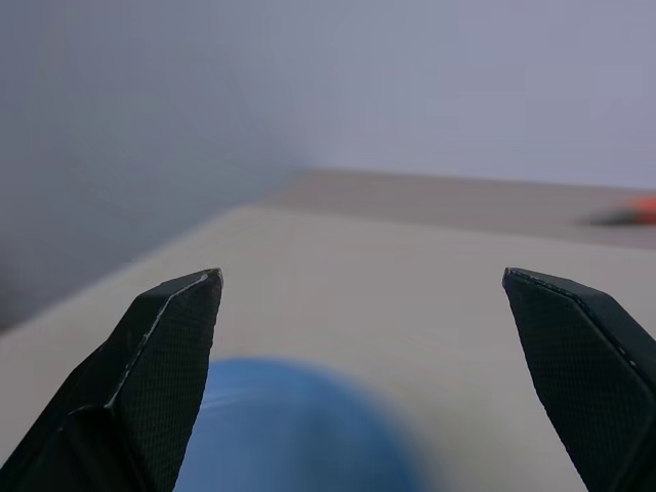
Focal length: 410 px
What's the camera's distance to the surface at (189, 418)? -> 78 millimeters
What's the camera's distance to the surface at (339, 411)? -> 195 millimeters
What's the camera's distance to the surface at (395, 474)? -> 161 millimeters
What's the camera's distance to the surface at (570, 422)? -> 74 millimeters
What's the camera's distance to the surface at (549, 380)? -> 81 millimeters
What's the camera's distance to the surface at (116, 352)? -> 62 millimeters
